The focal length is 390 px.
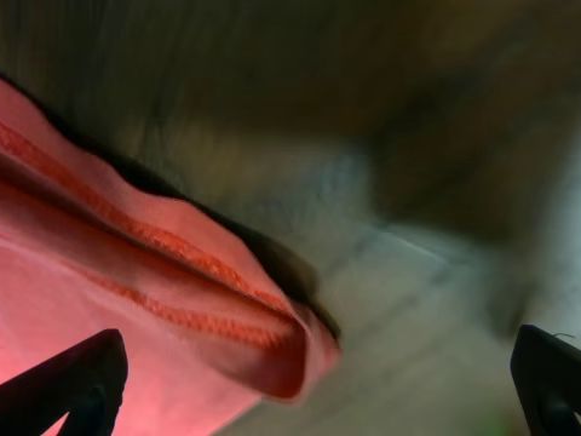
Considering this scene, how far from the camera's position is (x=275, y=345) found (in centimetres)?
11.8

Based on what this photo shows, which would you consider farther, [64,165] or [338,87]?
[64,165]

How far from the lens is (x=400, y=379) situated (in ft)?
0.373

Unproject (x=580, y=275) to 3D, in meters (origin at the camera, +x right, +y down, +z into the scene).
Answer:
(0.063, 0.012, 0.080)

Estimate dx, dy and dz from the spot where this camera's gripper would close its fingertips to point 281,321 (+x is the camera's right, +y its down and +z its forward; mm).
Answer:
(-8, -5, 17)

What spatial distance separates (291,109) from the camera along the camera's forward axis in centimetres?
7.8

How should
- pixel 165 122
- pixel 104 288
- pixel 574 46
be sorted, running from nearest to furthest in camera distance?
pixel 574 46, pixel 165 122, pixel 104 288

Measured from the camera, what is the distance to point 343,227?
0.295 ft

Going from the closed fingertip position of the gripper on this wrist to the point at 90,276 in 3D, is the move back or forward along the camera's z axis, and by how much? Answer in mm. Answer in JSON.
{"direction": "forward", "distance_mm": 25}

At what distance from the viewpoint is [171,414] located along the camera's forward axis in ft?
0.527

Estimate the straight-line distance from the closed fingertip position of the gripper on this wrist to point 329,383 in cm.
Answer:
3.4

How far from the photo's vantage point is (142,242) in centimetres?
10.9

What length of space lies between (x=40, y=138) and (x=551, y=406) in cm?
13.2

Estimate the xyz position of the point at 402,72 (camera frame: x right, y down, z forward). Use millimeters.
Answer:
(20, -26, 69)

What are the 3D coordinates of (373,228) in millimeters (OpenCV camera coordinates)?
(19, 2, 88)

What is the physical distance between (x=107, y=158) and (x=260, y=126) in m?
0.041

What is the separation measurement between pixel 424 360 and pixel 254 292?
0.051 metres

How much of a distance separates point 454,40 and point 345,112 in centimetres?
2.2

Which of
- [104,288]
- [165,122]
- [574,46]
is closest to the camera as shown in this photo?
[574,46]

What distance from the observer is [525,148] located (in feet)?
0.229

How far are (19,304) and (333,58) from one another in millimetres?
139

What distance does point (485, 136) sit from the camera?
71 millimetres

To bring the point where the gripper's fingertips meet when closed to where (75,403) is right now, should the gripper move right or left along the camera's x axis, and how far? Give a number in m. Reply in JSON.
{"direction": "left", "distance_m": 0.049}

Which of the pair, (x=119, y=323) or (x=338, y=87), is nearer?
(x=338, y=87)

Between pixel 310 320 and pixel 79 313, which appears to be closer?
pixel 310 320

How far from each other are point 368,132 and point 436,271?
0.037 meters

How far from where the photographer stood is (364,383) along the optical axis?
0.119 meters
